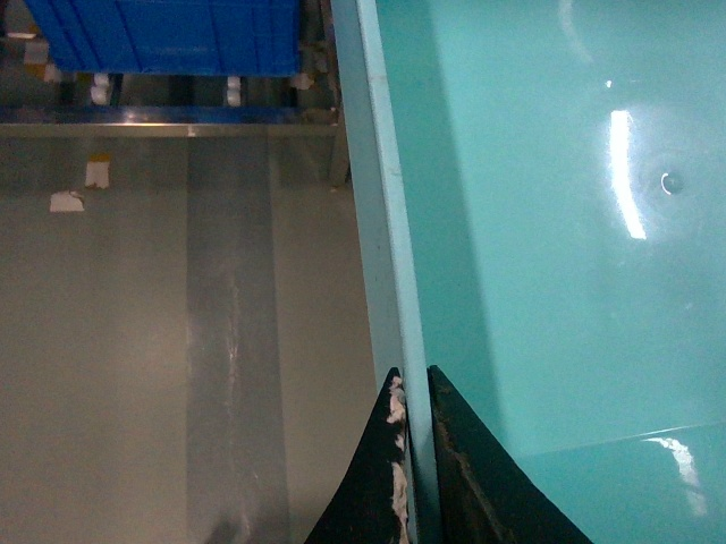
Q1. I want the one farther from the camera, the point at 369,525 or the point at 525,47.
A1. The point at 525,47.

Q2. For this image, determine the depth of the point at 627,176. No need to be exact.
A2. Approx. 21 cm.

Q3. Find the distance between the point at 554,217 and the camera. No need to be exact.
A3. Approx. 20 cm.

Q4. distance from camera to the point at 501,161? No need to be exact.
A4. Approx. 20 cm.

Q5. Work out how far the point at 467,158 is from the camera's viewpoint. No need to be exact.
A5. Approx. 20 cm.

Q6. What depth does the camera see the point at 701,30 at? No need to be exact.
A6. Approx. 23 cm.

